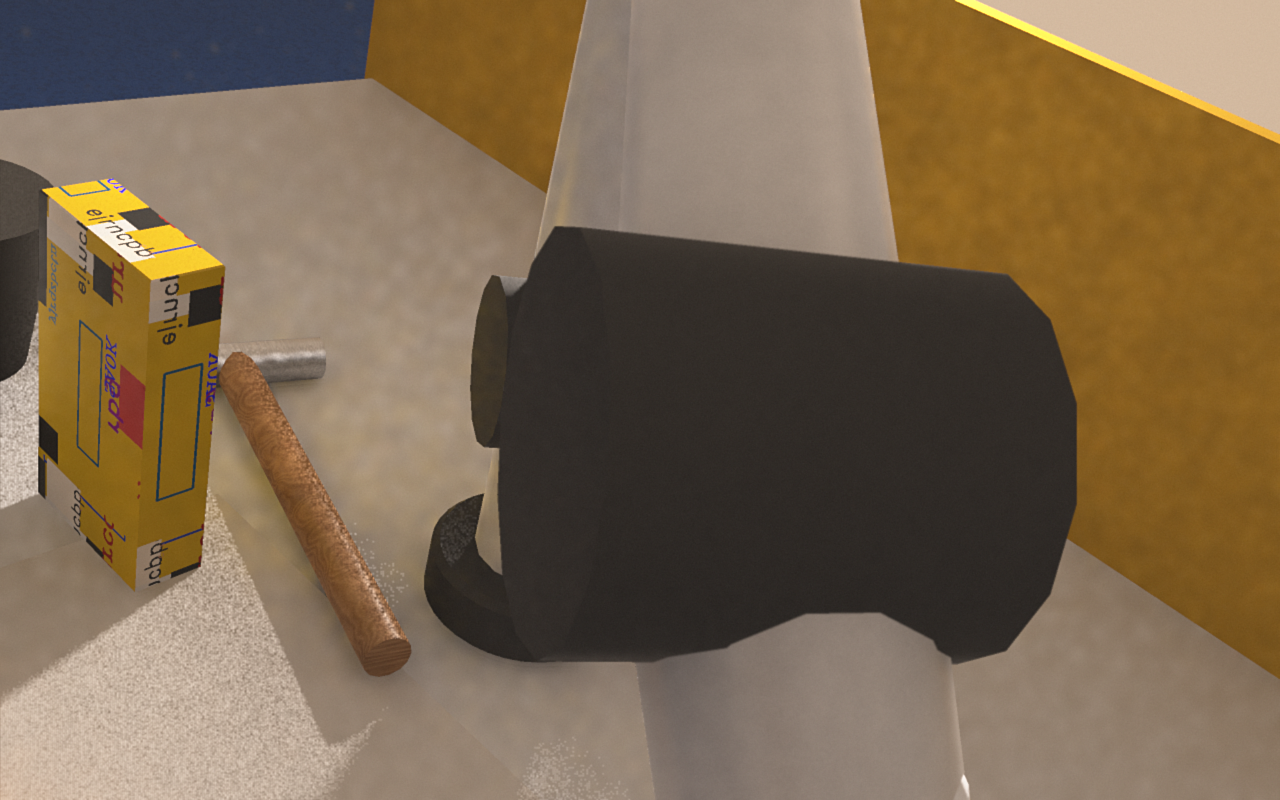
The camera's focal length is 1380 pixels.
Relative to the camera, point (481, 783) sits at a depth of 63.5 cm.
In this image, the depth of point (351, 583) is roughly 69.3 cm.
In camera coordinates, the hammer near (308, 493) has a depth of 74.4 cm.
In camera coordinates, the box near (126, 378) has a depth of 63.3 cm.
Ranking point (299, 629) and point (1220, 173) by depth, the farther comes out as point (1220, 173).
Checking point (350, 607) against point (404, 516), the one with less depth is point (350, 607).
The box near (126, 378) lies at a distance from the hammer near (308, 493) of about 13.8 cm.
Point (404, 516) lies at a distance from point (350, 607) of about 11.2 cm.
